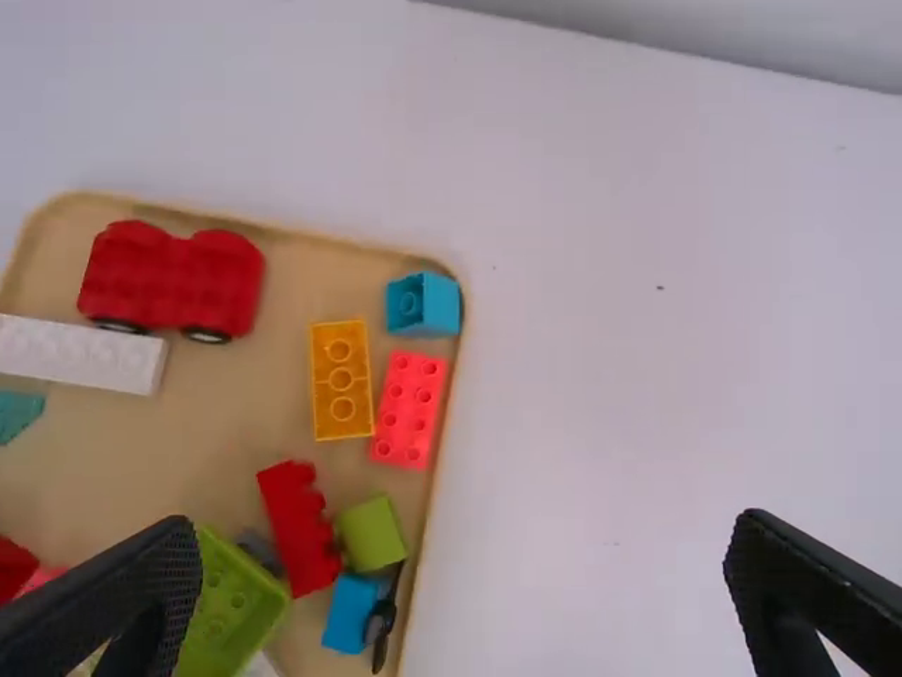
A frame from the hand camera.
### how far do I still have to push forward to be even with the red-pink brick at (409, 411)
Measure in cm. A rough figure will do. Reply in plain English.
The red-pink brick at (409, 411) lies ahead of the gripper tips, along the gripper axis, by 19 centimetres.

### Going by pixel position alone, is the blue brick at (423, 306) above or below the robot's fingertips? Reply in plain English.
In the image, the blue brick at (423, 306) is above the robot's fingertips.

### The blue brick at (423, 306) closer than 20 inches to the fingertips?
Yes.

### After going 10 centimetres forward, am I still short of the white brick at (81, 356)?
Yes.

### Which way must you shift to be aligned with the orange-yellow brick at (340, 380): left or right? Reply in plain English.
To line up with the orange-yellow brick at (340, 380), the gripper must shift left.

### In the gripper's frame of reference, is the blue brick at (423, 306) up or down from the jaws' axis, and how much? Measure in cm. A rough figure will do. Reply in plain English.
The gripper's vertical error to the blue brick at (423, 306), expressed in its own frame, is 4 centimetres down.

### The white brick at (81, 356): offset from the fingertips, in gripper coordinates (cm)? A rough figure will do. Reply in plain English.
The fingertips will meet the white brick at (81, 356) after a gripper-frame move of 21 centimetres to the left, 7 centimetres down and 20 centimetres forward.

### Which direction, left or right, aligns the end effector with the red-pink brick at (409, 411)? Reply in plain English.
To line up with the red-pink brick at (409, 411), the gripper must shift left.

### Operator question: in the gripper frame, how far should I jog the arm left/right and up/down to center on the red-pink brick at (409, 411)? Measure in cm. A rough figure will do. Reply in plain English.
Aligning the claw with the red-pink brick at (409, 411) in the tool frame takes 3 centimetres to the left and 10 centimetres down.

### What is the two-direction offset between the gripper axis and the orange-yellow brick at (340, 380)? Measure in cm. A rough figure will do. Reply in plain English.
To center the orange-yellow brick at (340, 380) on the tool axis, the gripper moves 7 centimetres to the left and 8 centimetres down.

